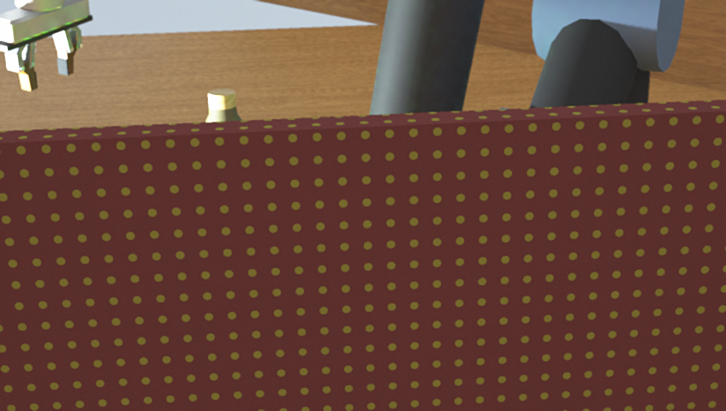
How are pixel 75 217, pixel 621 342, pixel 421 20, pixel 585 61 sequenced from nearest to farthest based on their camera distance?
pixel 75 217 < pixel 621 342 < pixel 585 61 < pixel 421 20

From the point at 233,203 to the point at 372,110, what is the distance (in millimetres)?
448

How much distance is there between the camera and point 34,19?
1.15 metres

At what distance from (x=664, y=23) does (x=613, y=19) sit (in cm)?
4.2

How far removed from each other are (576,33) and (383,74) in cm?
18.8

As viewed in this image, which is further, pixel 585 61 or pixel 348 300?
pixel 585 61

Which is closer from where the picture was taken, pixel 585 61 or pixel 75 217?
pixel 75 217

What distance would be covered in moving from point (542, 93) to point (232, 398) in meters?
0.38

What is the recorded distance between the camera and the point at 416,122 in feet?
1.89

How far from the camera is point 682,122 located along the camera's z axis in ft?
1.92

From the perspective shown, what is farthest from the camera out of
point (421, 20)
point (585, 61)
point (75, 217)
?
point (421, 20)

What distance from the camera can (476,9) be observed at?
958 mm

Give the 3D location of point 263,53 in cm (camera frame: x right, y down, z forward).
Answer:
(-45.5, -69.3, 516.5)

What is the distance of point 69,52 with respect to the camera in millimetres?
1220

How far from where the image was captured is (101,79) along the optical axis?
4.81 meters

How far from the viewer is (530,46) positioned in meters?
5.04

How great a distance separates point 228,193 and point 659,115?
0.23 metres

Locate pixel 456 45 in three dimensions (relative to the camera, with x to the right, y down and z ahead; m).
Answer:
(0.080, -0.135, 0.960)

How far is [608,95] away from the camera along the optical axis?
0.86 metres

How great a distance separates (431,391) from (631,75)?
36.2 centimetres

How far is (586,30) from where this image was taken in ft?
2.86

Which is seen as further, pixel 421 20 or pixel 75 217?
pixel 421 20

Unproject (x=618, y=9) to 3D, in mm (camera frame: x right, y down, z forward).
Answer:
(195, -149, 863)
